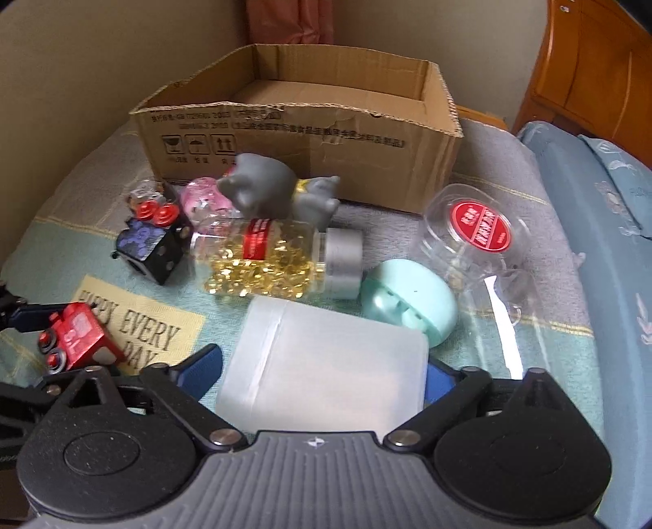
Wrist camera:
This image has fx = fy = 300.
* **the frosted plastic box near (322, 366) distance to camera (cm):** 10.8
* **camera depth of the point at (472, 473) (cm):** 4.1
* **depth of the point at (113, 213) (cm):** 22.9
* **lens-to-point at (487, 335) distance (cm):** 17.0
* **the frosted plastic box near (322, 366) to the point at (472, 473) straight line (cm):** 7.2
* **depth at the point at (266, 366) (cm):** 10.8
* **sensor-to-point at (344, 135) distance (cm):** 17.8
